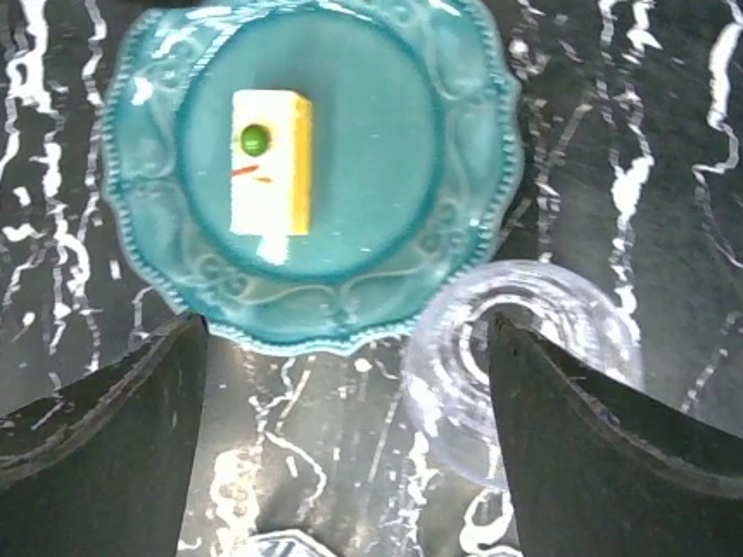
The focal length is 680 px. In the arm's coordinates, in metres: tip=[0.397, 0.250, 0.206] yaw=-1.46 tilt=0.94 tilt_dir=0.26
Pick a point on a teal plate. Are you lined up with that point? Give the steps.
Teal plate: at (344, 18)
Going straight down, the gripper lands at: (428, 307)
Gap right in the picture: about -0.040 m
Gap up in the picture: about 0.140 m
Picture right, in the arm's axes = (cos(yaw), sin(yaw)) = (cos(-1.46), sin(-1.46)) = (0.111, -0.994)
Picture up, in the arm's axes = (-sin(yaw), cos(yaw)) = (0.994, 0.111)
Move = gap right * picture right + gap up * picture up = -0.040 * (0.111, -0.994) + 0.140 * (0.994, 0.111) = (0.135, 0.055) m
Goal = tip + move = (0.397, 0.250) + (0.135, 0.055) = (0.532, 0.305) m
Distance to move = sqrt(0.135^2 + 0.055^2) = 0.146 m
Lined up (within 0.02 m)? 0.146 >= 0.02, so no
